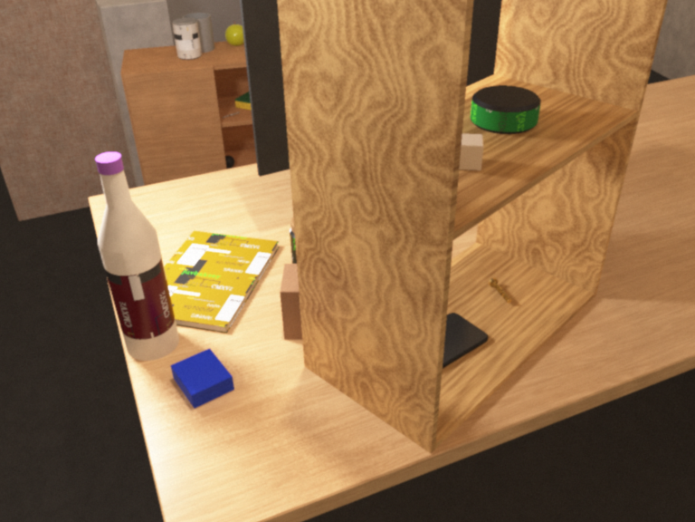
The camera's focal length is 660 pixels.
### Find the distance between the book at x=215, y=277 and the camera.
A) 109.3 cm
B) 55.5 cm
A

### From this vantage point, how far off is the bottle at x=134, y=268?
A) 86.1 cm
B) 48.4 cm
A

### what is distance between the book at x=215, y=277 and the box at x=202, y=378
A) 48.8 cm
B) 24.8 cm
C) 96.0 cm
B

